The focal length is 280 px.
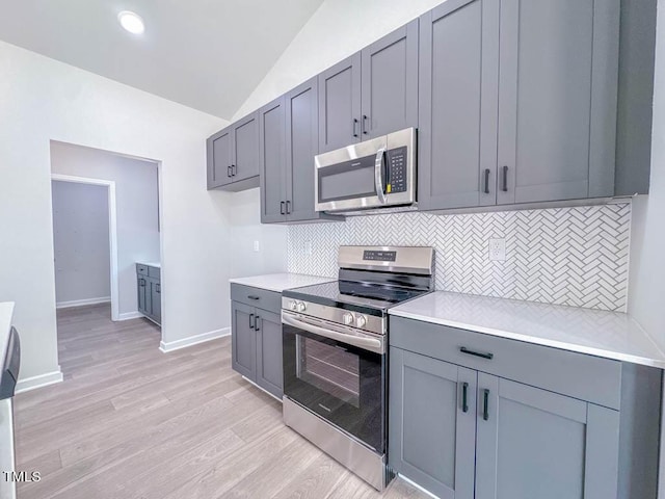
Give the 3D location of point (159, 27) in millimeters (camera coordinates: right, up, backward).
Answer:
(-1446, 1854, -2344)

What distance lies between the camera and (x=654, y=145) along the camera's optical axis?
980 mm

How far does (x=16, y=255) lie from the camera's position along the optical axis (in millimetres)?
2281

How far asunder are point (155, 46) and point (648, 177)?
136 inches

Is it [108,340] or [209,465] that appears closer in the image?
[209,465]

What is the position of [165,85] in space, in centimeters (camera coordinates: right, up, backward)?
(-172, 168, -289)

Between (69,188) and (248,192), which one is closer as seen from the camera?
(248,192)

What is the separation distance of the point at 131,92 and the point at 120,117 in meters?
0.30

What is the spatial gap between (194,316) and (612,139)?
3774 mm

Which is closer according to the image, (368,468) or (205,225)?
(368,468)

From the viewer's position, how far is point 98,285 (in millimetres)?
5652

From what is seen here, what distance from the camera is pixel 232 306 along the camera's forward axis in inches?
98.6

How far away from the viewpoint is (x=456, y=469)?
1204 mm

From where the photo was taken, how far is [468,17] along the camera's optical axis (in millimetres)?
1376

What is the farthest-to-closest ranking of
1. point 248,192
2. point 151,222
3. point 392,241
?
point 151,222 → point 248,192 → point 392,241

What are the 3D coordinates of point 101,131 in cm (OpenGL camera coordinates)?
(-218, 111, -265)

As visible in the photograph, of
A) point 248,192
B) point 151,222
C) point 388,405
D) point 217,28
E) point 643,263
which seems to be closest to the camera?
point 643,263

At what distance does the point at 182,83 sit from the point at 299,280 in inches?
94.7

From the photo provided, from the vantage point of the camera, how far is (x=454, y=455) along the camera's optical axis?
1.21 m

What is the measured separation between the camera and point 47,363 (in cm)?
243

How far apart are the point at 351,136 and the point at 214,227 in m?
2.37

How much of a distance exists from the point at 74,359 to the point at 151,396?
1.41m

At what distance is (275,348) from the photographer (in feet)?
6.79
